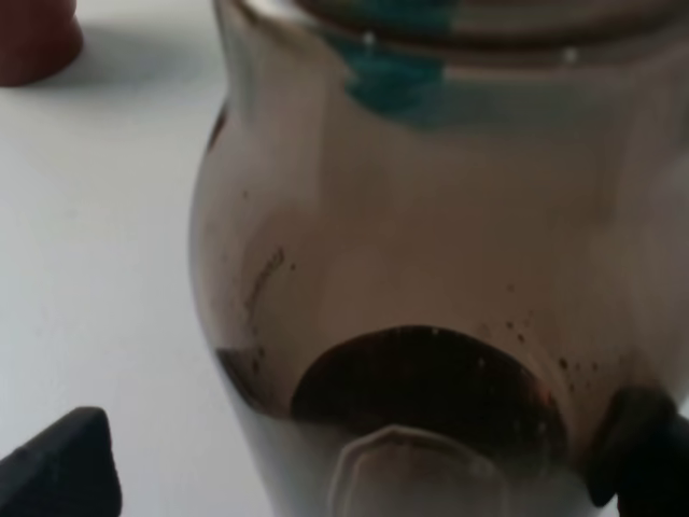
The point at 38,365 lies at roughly 11 inches from the camera.
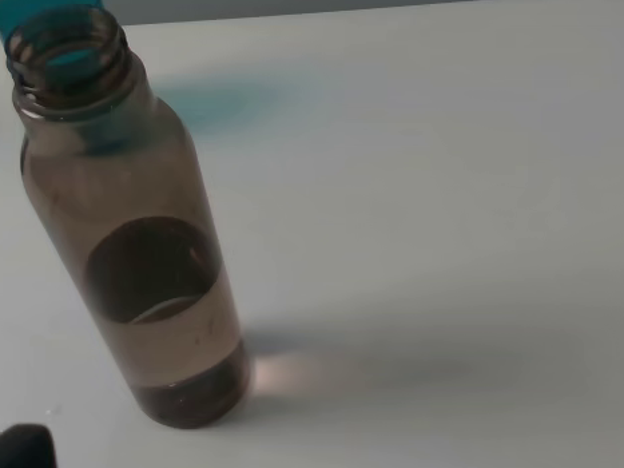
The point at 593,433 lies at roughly 16 inches from the camera.
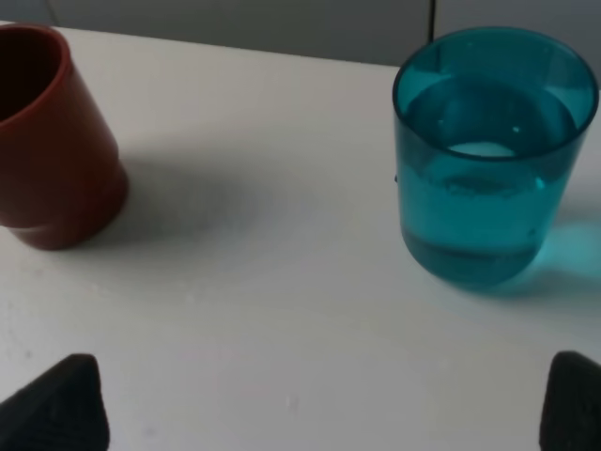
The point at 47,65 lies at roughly 11 inches from the camera.
